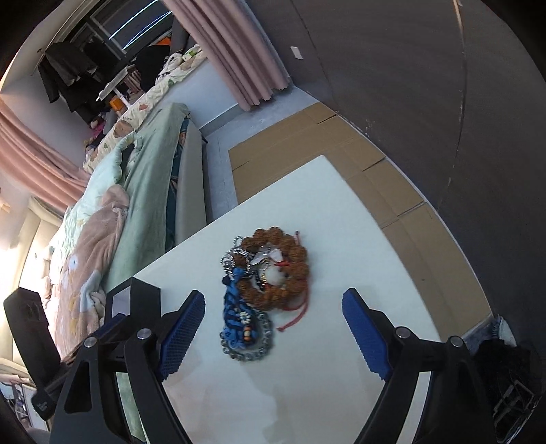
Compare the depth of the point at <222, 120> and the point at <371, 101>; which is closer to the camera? the point at <371, 101>
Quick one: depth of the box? 292 mm
